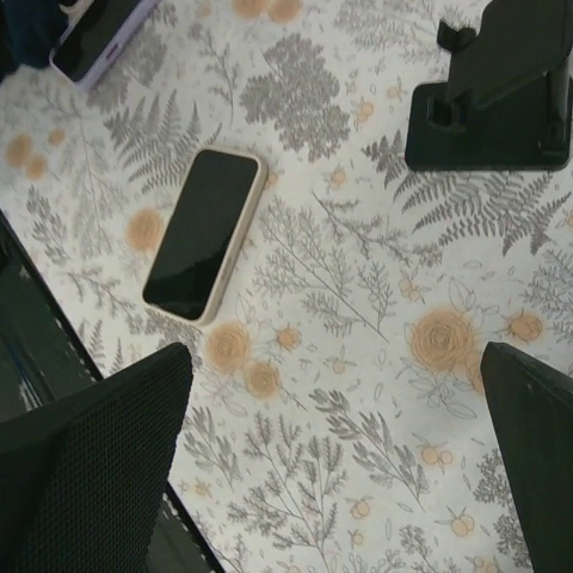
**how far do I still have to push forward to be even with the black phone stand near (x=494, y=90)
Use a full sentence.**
In the gripper's forward direction, the gap from the tips to the black phone stand measures 18.0 centimetres.

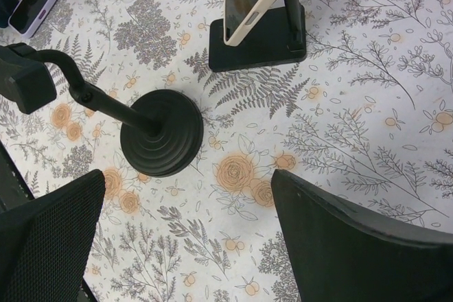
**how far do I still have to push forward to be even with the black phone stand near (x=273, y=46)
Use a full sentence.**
In the gripper's forward direction, the gap from the tips to the black phone stand measures 22.2 centimetres.

